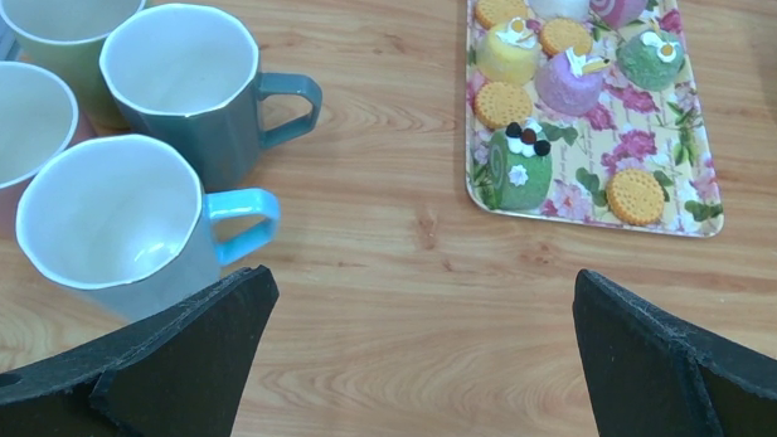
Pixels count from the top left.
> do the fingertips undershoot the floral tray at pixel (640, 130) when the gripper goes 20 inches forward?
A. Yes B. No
B
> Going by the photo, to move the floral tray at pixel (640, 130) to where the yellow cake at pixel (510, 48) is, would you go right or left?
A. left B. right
A
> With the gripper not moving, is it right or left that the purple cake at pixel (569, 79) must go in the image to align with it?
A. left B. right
A
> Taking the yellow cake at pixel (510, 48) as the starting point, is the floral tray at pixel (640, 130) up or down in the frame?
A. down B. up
A
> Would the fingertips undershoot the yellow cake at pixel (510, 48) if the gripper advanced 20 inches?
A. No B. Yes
A
